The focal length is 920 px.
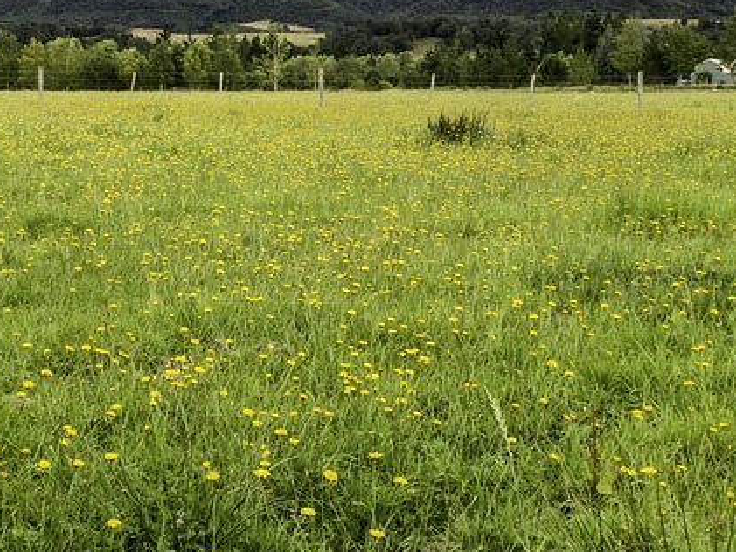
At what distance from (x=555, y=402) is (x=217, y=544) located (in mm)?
2309

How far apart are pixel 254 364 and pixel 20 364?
1397 mm

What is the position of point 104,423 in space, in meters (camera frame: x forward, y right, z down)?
(4.57, -1.35, 0.74)

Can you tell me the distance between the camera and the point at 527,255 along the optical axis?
28.1 feet

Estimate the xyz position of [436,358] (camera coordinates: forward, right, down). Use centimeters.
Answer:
(587, 39, 51)

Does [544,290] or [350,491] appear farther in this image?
[544,290]

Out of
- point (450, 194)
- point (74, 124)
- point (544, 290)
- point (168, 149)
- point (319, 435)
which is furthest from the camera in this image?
point (74, 124)

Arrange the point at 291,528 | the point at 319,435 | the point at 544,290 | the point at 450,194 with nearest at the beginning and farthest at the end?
the point at 291,528
the point at 319,435
the point at 544,290
the point at 450,194

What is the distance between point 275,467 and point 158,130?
19.6 meters

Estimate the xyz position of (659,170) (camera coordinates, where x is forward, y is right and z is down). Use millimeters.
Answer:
(15738, 4651, -1750)

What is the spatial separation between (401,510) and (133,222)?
255 inches

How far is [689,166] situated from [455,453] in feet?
43.2

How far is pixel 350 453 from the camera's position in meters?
4.44

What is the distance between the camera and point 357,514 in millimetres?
3968

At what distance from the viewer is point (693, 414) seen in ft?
16.7

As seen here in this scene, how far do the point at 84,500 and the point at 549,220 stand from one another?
7681 millimetres

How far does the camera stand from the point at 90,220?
31.9ft

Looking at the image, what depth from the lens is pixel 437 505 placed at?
13.6 ft

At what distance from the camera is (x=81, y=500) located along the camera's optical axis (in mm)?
3708

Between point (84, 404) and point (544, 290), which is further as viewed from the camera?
point (544, 290)

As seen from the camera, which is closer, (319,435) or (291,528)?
(291,528)

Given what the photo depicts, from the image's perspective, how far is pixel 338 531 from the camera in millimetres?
3826

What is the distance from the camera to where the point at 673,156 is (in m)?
18.2
